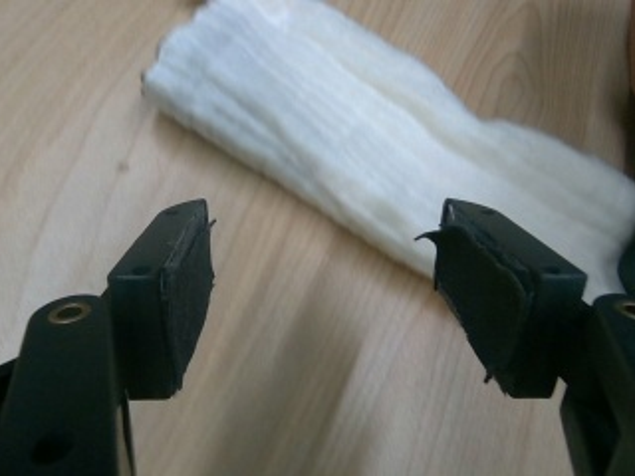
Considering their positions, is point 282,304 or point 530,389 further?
point 282,304

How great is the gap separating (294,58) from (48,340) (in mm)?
130

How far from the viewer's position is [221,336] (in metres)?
0.125

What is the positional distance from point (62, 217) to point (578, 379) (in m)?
0.139

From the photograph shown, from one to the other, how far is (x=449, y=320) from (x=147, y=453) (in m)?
0.097

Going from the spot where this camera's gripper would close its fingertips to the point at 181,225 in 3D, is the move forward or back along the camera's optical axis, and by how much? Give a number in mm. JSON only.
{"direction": "back", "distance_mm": 23}

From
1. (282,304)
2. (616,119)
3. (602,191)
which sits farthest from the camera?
(616,119)

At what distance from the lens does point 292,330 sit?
0.130 metres

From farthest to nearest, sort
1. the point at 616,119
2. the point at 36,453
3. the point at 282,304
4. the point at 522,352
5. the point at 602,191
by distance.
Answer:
1. the point at 616,119
2. the point at 602,191
3. the point at 282,304
4. the point at 522,352
5. the point at 36,453

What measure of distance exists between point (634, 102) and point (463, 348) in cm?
14.5

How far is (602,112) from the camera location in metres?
0.190

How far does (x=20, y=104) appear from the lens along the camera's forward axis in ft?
0.467

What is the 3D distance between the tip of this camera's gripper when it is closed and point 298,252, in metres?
0.030

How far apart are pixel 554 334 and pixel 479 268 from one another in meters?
0.018

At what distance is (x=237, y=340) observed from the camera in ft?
0.413

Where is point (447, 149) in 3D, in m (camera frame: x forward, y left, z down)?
(0.159, -0.047, -0.032)

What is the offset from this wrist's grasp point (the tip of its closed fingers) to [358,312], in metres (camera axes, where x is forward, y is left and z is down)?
(0.024, -0.009, 0.021)

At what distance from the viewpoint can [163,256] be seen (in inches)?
2.94

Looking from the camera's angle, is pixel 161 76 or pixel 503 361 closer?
pixel 503 361

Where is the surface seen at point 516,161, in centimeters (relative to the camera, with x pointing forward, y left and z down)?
(15.9, -7.1, -2.7)

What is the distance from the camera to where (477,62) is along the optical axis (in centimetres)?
18.8

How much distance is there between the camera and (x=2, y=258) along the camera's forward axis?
122 millimetres

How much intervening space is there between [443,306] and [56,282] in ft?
0.392

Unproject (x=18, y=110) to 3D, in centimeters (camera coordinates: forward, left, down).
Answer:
(14.1, 10.2, -4.4)

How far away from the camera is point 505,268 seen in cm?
7.9

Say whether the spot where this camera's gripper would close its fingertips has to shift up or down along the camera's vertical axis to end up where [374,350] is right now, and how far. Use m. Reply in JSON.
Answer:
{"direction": "down", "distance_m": 0.032}

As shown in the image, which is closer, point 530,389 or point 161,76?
point 530,389
